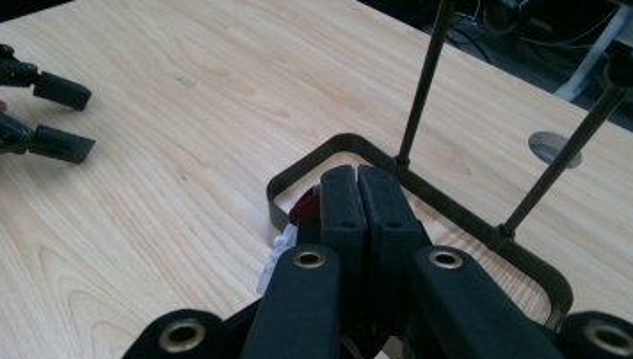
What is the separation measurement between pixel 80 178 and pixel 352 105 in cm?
24.9

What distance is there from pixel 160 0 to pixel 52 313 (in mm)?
412

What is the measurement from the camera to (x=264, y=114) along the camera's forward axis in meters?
0.372

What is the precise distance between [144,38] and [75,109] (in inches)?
5.23

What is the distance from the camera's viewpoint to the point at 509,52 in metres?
1.630

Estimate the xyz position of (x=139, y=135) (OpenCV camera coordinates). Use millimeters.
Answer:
(-158, -39, 347)

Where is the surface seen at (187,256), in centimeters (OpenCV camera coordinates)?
(-9.0, 5.4, 27.2)

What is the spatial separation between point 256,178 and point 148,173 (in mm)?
89

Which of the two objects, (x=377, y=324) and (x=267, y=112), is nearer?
(x=377, y=324)

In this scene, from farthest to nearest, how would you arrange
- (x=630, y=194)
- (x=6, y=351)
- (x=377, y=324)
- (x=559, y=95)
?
(x=559, y=95) > (x=630, y=194) > (x=6, y=351) > (x=377, y=324)

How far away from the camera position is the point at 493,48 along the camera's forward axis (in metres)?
1.636

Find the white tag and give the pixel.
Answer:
(274,255)

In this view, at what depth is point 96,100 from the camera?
1.228ft

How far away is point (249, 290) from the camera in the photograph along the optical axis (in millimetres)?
258

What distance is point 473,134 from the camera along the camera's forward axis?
36.9 centimetres

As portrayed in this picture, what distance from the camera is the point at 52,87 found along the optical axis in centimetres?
33.9

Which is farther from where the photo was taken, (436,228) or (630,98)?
(630,98)

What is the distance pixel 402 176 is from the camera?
0.303 m
